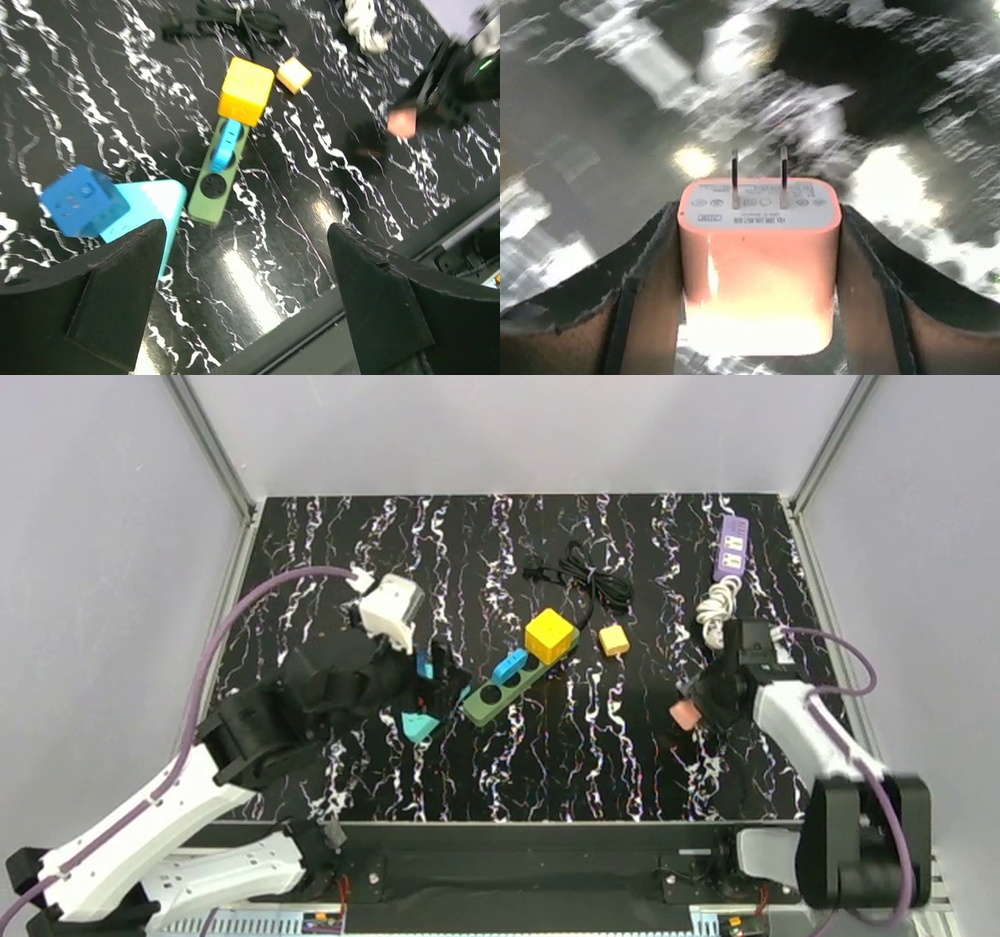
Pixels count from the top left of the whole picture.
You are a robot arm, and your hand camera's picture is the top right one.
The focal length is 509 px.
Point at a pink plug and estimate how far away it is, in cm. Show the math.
Pixel: (761, 260)
Opposite edges: (760, 179), (760, 355)
Apparent size = 355 − 179 = 176 px
Physical size ≈ 4.8 cm
Depth = focal length × physical size / apparent size = 509 × 4.8 / 176 = 13.9 cm
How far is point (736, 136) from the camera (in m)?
0.18
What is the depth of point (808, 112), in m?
0.17
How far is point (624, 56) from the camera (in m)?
0.18
